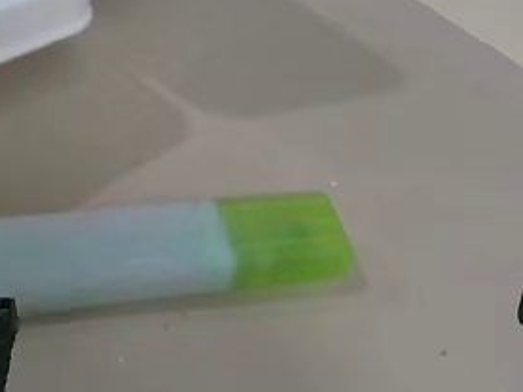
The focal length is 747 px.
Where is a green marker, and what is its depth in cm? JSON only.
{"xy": [129, 258], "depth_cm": 18.0}
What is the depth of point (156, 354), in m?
0.183
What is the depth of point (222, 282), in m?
0.187
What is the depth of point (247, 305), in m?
0.197
